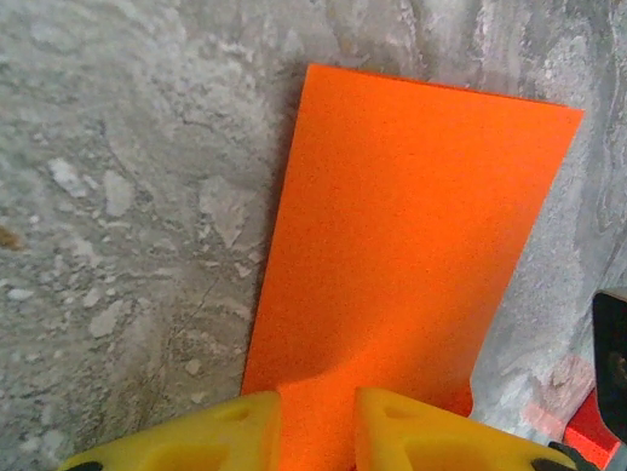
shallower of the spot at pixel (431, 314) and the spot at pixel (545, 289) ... The spot at pixel (431, 314)
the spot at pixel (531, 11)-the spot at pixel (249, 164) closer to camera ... The spot at pixel (249, 164)
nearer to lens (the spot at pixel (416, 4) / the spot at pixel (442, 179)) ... The spot at pixel (416, 4)
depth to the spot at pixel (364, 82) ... 7.3 cm
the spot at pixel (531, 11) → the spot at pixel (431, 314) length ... 7.2 cm
